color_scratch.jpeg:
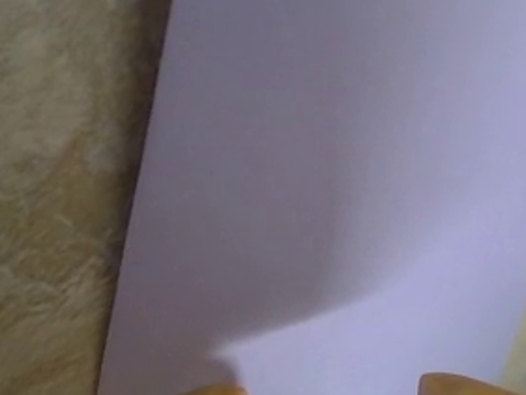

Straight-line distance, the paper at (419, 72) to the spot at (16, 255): 5.0cm.
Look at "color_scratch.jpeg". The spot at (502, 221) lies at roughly 12.1cm from the camera.
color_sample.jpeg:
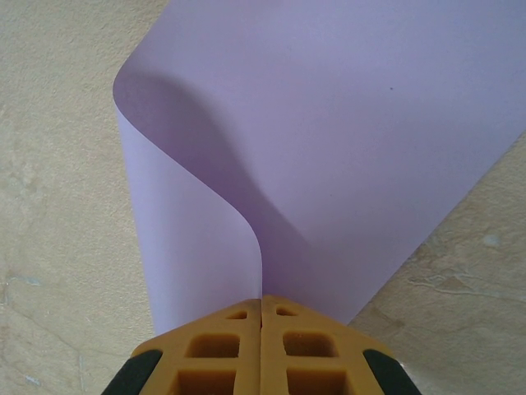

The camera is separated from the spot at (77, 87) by 11.5cm.
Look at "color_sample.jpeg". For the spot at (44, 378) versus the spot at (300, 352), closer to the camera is the spot at (300, 352).
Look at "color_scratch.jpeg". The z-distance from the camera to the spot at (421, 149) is 9.4cm.
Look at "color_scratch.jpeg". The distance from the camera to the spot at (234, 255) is 8.1cm.
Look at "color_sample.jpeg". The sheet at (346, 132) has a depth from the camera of 8.6cm.
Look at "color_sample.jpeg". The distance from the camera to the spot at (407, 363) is 8.9cm.
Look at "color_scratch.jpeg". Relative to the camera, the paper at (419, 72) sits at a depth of 8.6cm.
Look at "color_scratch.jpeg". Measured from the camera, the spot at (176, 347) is 8.3cm away.
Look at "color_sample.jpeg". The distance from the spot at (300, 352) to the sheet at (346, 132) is 5.6cm.
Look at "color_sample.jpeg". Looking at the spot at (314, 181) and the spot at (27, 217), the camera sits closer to the spot at (314, 181).
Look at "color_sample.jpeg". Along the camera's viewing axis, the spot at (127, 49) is 10.7cm out.
